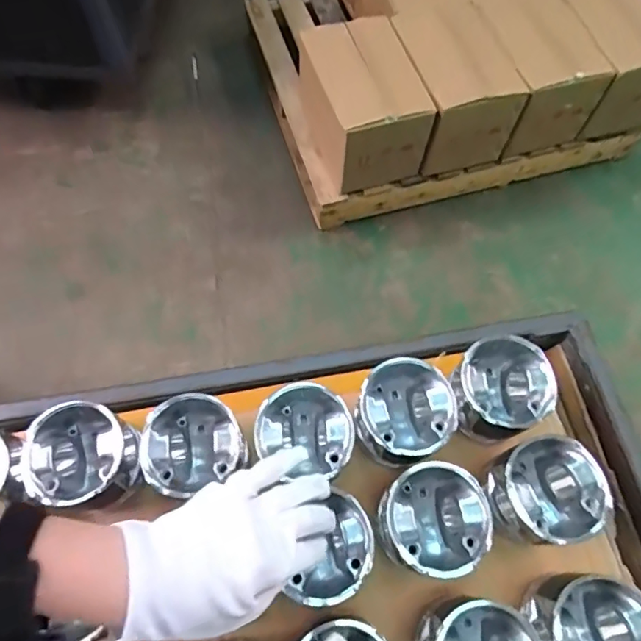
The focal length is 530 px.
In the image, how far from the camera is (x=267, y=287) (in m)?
1.44

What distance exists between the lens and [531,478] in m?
0.53

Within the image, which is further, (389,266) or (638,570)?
(389,266)

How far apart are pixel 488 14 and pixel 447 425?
1308 millimetres

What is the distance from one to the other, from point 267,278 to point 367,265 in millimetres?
276

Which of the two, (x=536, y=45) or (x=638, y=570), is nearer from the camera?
(x=638, y=570)

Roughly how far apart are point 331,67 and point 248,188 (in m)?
0.40

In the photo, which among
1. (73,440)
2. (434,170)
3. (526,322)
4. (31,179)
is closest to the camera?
(73,440)

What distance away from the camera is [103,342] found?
4.637 feet

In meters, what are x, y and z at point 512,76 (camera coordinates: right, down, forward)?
(0.553, -0.703, 1.519)

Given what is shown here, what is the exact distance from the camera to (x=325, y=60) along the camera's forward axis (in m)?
1.40

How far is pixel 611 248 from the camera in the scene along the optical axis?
1.47m

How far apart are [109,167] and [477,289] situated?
1.13 meters

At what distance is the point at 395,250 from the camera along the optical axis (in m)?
1.42

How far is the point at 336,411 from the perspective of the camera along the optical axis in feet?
1.68

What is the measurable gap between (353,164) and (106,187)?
76.3cm

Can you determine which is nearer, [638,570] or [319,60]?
[638,570]

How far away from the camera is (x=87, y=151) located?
1.59 m

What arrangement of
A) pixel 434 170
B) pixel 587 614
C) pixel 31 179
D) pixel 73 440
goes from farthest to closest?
pixel 31 179 > pixel 434 170 > pixel 73 440 > pixel 587 614

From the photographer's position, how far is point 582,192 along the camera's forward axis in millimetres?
1501

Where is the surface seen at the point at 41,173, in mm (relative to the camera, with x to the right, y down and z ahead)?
(-821, -432, 1555)

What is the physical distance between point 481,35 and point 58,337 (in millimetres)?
1407

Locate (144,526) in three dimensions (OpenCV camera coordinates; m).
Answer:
(-0.116, 0.135, 0.347)
